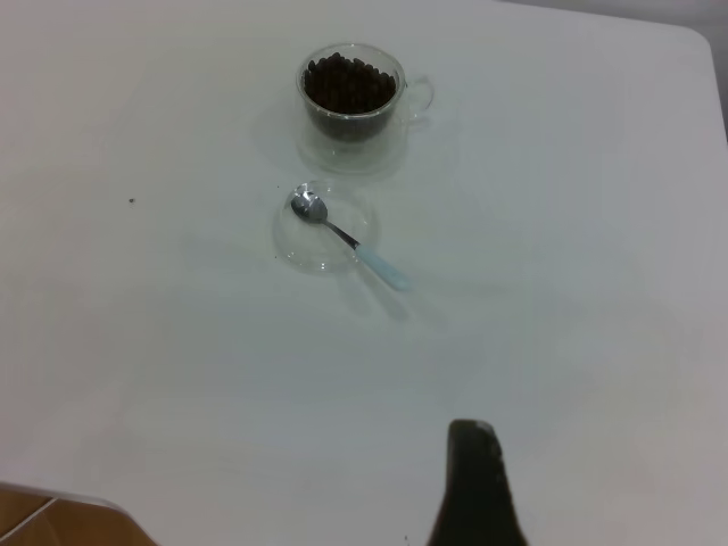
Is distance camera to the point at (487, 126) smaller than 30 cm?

nope

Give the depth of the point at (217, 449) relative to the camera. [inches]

18.3 in.

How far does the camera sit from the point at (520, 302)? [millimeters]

The point at (520, 302) sits about 531 mm away.

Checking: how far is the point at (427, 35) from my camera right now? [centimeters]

68.2 cm, roughly.

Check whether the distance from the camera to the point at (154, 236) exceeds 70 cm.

nope

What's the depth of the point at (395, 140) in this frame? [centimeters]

Depth: 61.2 cm.

